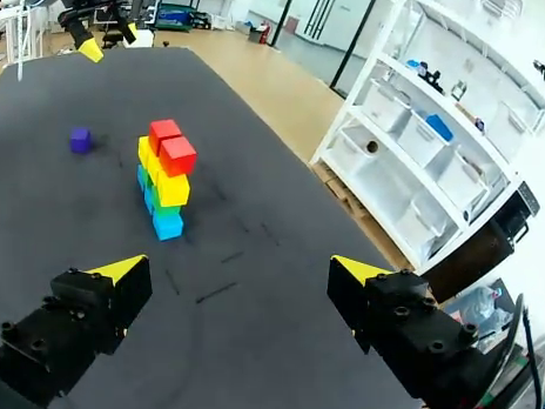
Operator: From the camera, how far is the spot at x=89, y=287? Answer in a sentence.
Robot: Looking through the camera, the spot at x=89, y=287 is about 0.060 metres away.
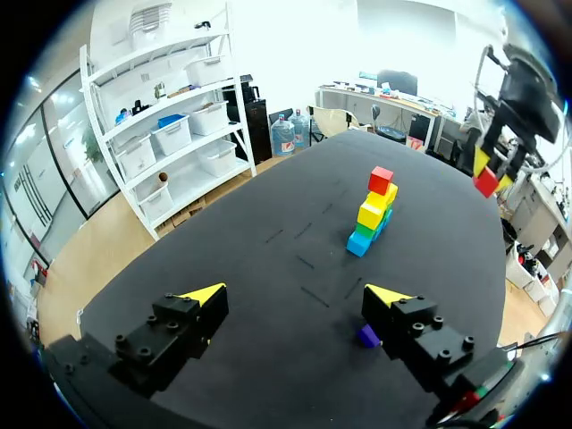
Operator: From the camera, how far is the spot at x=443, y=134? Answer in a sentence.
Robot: Looking through the camera, the spot at x=443, y=134 is about 1.614 metres away.
